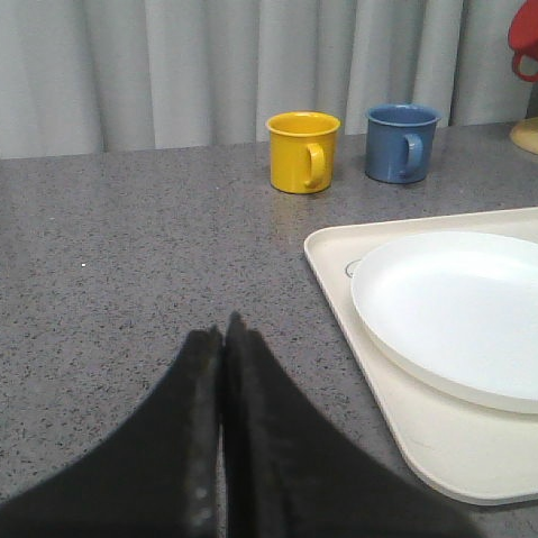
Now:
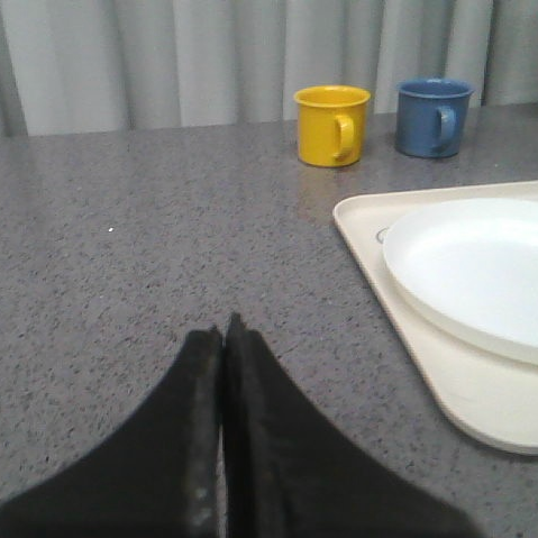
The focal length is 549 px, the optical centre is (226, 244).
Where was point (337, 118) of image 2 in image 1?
[308, 147]
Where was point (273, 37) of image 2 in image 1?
[245, 61]
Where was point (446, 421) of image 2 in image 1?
[409, 471]
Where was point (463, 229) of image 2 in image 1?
[428, 262]
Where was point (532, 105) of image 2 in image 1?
[497, 125]
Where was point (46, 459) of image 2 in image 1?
hidden
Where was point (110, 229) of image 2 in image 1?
[83, 264]
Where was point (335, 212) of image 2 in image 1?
[305, 246]
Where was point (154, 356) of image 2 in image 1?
[126, 406]
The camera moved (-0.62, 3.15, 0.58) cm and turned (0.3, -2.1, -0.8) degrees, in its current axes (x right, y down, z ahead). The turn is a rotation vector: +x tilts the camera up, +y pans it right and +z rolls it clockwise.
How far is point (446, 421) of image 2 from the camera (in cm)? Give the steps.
Match in image 1: (409, 471)
Lens distortion: small
Corrected for the turn = (409, 471) rotated by (-0.3, 2.1, 0.8) degrees = (429, 480)
Disparity in y = 480 − 421 = 59 px
Pixels from centre = 480 − 244 = 236 px
Depth = (focal length × move down − pixels from centre × move ahead) / disparity = (549 × 3.15 − 236 × 0.58) / 59 = (1729.35 − 136.88) / 59 = 1592.47 / 59 = 27.0 cm
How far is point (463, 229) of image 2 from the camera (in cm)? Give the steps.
Match in image 1: (428, 262)
Lens distortion: small
Corrected for the turn = (428, 262) rotated by (-0.3, 2.1, 0.8) degrees = (451, 268)
Disparity in y = 268 − 229 = 39 px
Pixels from centre = 268 − 244 = 24 px
Depth = (focal length × move down − pixels from centre × move ahead) / disparity = (549 × 3.15 − 24 × 0.58) / 39 = (1729.35 − 13.92) / 39 = 1715.43 / 39 = 44.0 cm
